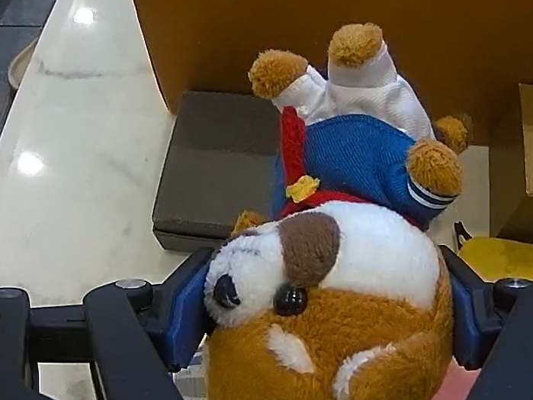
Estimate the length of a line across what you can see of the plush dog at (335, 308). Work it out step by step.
Actual span ≈ 5.0 cm
Opposite edges: (205, 310), (452, 307)
Span in pixels = √((452 − 205)² + (310 − 307)²) = 247 px
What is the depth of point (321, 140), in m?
0.134
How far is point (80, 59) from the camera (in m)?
0.329
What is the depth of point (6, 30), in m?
0.864
